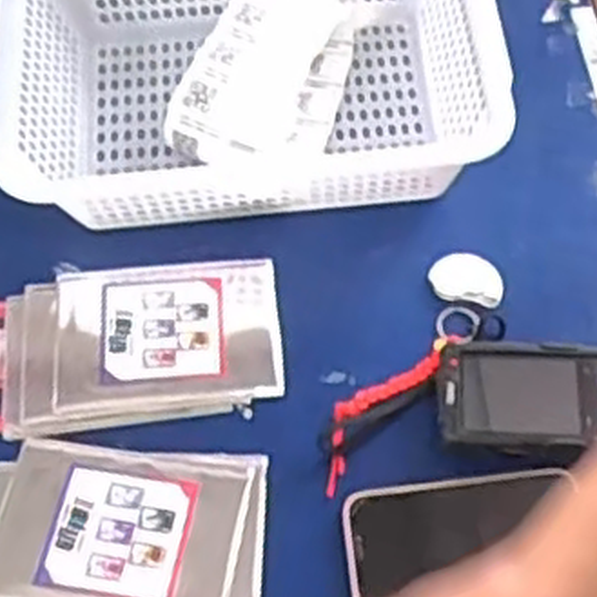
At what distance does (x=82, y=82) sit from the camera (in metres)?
0.863

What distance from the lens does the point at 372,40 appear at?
883 mm

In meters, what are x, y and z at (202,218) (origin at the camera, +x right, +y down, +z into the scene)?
(-0.071, -0.059, 0.789)

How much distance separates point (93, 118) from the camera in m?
0.856

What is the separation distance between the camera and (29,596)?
0.667 metres

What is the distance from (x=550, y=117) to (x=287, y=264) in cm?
25.4

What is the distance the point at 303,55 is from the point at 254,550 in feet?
1.310

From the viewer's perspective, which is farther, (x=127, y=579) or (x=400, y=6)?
(x=400, y=6)

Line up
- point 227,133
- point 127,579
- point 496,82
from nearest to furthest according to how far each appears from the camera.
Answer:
point 127,579
point 496,82
point 227,133

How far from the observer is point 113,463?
2.320 feet

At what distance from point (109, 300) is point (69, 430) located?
99mm

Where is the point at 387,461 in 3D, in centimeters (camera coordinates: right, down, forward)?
(5.9, 10.9, 70.6)

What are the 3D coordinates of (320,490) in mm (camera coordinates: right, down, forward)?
(15, 127, 701)

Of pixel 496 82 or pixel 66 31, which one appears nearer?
pixel 496 82

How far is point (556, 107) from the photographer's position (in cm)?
85.1

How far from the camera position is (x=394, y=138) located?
83.9 cm

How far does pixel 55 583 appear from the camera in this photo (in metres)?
0.666

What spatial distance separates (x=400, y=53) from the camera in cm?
87.6

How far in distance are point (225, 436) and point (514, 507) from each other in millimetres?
196

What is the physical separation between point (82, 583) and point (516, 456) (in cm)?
28.3

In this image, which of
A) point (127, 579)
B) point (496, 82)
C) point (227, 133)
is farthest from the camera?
point (227, 133)

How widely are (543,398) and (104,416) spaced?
0.963 ft

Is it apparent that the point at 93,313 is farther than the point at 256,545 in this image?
Yes
